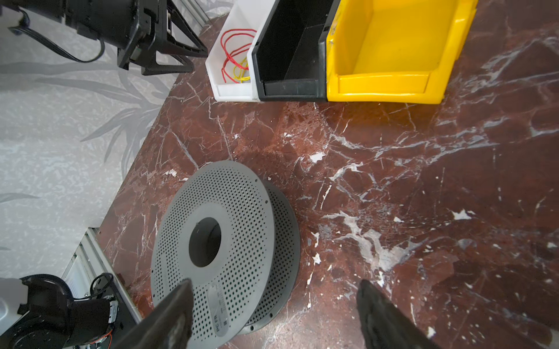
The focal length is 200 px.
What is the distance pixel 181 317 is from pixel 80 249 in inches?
27.95

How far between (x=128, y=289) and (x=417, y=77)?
565 mm

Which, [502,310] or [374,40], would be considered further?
[374,40]

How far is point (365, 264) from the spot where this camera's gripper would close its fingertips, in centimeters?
15.2

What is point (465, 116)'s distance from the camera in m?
0.203

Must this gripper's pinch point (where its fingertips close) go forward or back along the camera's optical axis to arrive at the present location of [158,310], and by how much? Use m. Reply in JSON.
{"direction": "back", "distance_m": 0.021}

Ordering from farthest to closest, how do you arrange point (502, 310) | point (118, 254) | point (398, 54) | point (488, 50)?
point (118, 254) → point (398, 54) → point (488, 50) → point (502, 310)

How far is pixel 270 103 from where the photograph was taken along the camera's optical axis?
14.19 inches

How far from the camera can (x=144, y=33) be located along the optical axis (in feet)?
0.768

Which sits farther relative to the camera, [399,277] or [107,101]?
[107,101]

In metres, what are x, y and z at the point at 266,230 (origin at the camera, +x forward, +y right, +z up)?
(0.199, -0.006, -0.052)

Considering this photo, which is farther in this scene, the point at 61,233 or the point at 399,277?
the point at 61,233

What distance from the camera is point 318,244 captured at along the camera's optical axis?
23.5 centimetres

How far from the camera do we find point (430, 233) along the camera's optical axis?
0.612 feet

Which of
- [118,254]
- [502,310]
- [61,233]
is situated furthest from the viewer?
[61,233]

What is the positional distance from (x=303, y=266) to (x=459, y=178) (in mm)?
181

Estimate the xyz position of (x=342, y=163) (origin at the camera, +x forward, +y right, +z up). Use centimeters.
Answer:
(25.3, 9.1, 1.4)

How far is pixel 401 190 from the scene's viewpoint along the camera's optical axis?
8.27 inches

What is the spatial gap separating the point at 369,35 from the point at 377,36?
1.3 centimetres

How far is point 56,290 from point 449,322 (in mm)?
522

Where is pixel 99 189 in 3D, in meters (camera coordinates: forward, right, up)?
(0.583, -0.513, -0.037)

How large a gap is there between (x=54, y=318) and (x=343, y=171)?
0.461 meters

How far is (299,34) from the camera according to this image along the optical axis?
14.42 inches

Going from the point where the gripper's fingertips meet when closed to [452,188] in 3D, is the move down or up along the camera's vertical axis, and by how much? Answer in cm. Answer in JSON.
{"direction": "up", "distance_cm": 4.0}

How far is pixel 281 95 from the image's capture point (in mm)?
302

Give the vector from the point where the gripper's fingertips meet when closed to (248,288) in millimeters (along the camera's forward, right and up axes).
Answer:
(95, -22, -52)

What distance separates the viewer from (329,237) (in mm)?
232
